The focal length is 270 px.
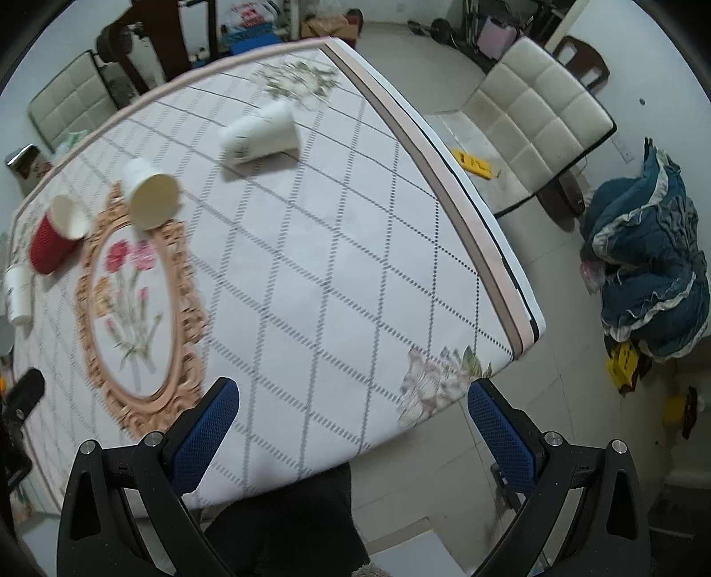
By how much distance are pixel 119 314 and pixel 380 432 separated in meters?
0.334

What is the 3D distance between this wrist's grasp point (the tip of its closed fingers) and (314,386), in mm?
144

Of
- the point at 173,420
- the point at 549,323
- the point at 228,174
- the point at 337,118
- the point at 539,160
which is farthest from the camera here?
the point at 549,323

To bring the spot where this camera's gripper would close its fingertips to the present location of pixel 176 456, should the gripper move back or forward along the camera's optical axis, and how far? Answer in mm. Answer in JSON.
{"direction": "back", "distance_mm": 71}

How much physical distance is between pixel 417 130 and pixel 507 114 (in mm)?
588

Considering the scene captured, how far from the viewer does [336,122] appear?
328 millimetres

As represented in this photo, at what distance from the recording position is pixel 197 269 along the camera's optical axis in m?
0.267

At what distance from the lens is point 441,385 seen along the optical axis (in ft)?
0.897

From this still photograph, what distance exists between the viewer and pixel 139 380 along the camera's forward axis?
0.234 m

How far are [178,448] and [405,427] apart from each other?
24.2 centimetres

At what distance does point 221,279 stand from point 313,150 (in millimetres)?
199

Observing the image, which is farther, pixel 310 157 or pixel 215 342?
pixel 310 157

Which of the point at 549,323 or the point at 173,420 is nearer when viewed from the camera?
the point at 173,420

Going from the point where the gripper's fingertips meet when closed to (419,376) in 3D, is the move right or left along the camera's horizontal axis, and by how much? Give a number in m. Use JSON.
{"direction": "right", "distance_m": 0.068}

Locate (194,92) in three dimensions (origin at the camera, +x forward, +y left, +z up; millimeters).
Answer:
(320, 285, 376)

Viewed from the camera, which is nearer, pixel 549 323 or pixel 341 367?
pixel 341 367

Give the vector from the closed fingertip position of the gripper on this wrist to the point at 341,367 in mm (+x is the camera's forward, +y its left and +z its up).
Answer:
(137, 12, -28)

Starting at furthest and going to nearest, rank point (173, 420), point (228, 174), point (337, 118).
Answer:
point (337, 118), point (228, 174), point (173, 420)

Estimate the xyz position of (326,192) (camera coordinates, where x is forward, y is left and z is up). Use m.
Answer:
(0.302, 0.031, 0.128)

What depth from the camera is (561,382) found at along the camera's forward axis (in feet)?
3.535

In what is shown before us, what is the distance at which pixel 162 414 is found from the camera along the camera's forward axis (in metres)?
0.231

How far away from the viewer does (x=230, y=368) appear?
0.252 m

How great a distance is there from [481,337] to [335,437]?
7.66 inches

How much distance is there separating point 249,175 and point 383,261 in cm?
19.7

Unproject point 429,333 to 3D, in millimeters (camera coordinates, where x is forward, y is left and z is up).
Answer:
(284, -81, -35)

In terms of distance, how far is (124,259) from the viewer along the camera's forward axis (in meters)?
0.256

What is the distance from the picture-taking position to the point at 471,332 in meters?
0.290
